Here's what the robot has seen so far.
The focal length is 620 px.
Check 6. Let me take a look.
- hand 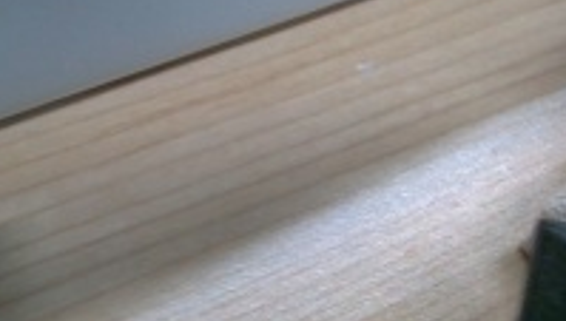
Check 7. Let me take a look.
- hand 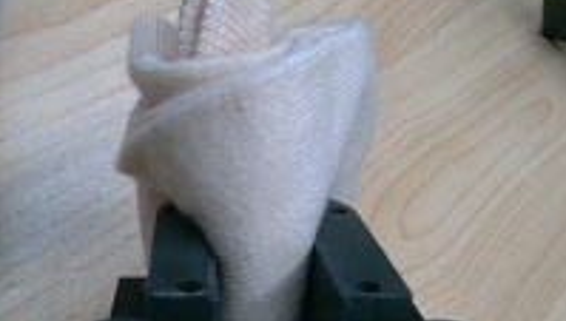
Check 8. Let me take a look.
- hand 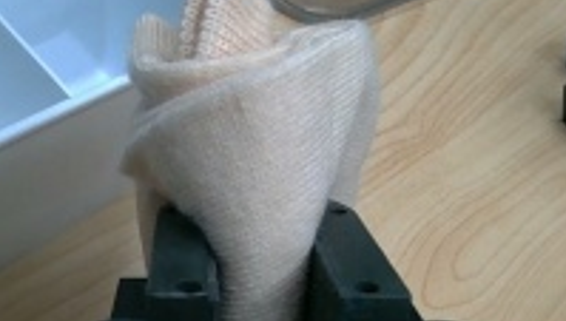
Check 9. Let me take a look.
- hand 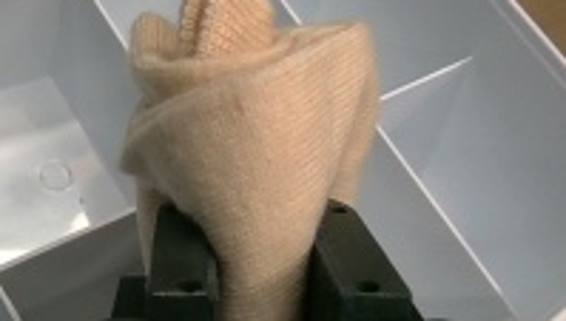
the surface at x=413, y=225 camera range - 0.201m
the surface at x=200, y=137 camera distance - 0.083m
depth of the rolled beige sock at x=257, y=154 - 0.084m
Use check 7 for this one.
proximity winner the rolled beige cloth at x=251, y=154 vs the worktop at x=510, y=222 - The rolled beige cloth
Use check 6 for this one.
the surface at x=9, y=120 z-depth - 0.113m
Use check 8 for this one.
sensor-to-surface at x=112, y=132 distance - 0.152m
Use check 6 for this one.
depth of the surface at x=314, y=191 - 0.115m
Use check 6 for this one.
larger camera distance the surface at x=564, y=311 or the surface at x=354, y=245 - The surface at x=354, y=245
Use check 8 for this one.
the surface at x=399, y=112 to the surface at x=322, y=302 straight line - 0.222m
